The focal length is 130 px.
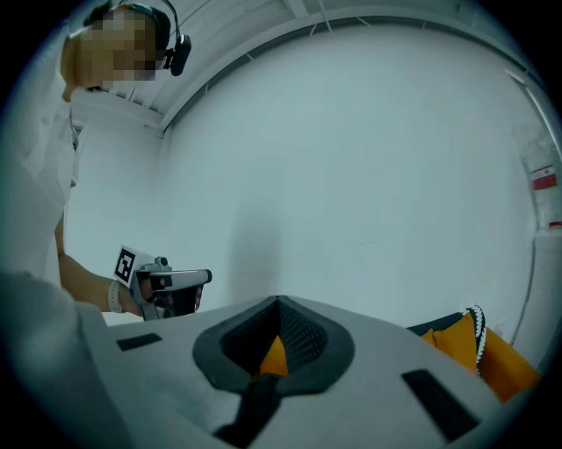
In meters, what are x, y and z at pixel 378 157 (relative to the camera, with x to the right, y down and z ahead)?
(0.362, -0.257, 0.398)

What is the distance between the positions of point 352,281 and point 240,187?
657 millimetres

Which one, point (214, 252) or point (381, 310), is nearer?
point (381, 310)

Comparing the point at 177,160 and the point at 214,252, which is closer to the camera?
the point at 214,252

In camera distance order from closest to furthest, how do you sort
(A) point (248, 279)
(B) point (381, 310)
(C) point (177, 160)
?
(B) point (381, 310)
(A) point (248, 279)
(C) point (177, 160)

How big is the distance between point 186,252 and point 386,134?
4.203 ft

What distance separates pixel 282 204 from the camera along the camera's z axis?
0.552 meters

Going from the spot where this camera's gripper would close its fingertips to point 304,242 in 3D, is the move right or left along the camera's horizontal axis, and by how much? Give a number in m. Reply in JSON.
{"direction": "right", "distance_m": 0.095}

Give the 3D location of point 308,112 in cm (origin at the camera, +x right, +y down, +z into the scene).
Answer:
(12.8, -53.8, 51.0)

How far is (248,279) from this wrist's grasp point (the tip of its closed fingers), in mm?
552

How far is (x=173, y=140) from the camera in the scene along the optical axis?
3.541 feet

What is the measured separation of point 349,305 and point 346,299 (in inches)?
1.17

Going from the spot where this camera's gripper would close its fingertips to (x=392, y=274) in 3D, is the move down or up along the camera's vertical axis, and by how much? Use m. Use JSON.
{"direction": "down", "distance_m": 0.118}

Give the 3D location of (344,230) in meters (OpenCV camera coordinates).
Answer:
(0.226, 0.014, 0.450)

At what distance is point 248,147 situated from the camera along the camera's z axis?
0.645 m

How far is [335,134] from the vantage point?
46.5cm

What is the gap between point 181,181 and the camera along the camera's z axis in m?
0.897

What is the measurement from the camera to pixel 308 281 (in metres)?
0.495

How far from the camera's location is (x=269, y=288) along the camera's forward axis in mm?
556

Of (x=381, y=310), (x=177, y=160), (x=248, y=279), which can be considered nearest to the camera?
(x=381, y=310)

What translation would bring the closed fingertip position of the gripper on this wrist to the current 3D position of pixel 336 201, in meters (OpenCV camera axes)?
(0.211, -0.145, 0.359)

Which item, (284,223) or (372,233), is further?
(284,223)

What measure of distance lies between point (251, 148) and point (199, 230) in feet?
1.892

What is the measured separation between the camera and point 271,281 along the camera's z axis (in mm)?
555

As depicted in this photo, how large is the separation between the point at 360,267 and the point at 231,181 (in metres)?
0.724

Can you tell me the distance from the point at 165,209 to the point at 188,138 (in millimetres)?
676

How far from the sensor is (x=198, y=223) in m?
0.772
